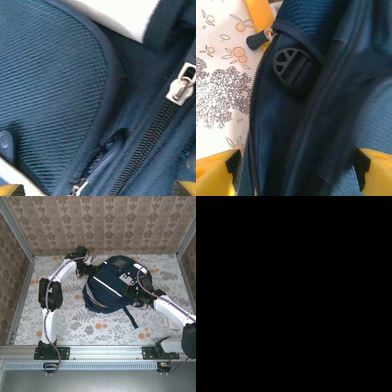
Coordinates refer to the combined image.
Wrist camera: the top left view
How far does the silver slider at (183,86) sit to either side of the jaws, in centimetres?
From here, 3.8 centimetres to the right.
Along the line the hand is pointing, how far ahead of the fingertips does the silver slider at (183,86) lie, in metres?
It's 0.028 metres.
